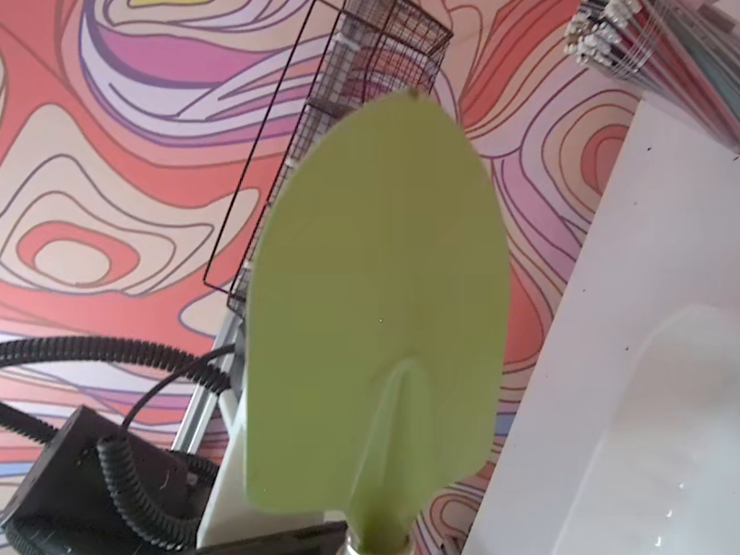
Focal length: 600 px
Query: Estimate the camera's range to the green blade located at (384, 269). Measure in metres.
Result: 0.14 m
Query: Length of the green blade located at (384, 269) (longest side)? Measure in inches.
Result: 4 in
